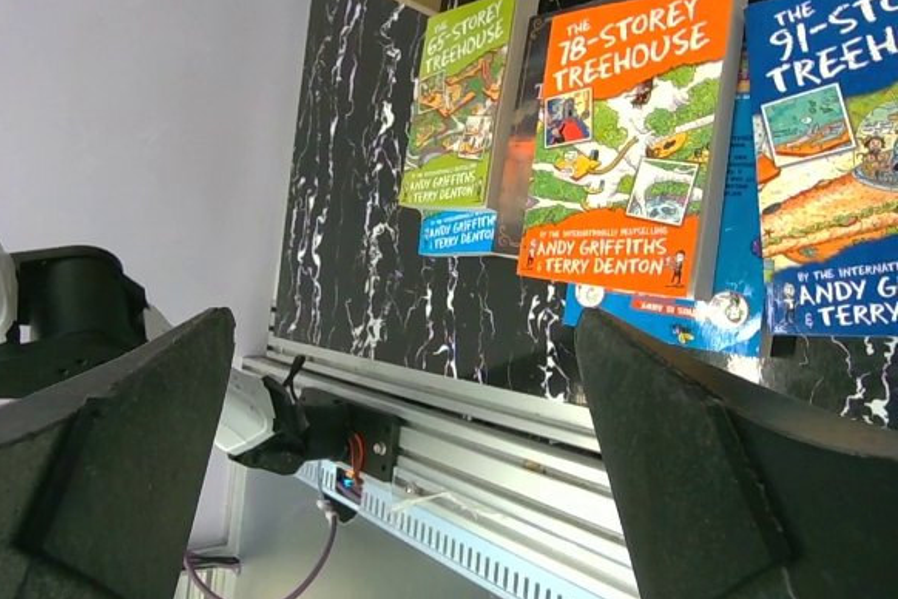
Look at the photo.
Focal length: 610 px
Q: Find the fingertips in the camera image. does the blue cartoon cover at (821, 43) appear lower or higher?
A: Higher
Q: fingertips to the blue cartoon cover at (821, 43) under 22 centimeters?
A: No
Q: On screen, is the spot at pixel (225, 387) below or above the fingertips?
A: Below
